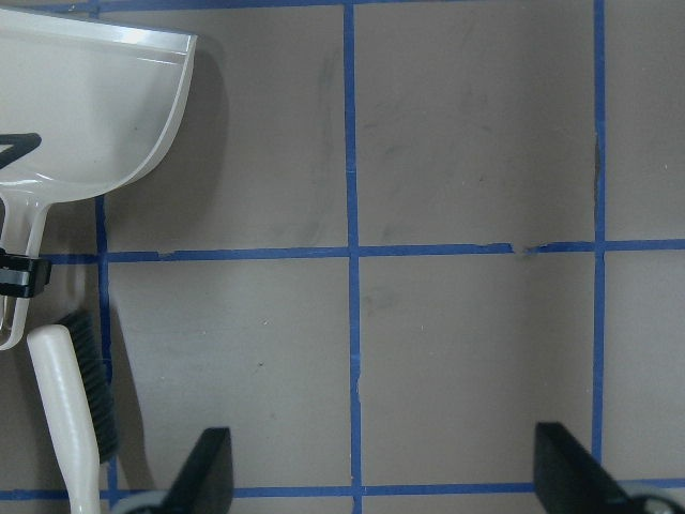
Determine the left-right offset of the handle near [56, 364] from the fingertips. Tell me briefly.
About 0.264 metres to the left, I think.
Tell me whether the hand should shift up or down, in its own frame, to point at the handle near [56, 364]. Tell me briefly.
Move down.
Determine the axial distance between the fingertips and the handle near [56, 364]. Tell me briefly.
0.261 metres forward.
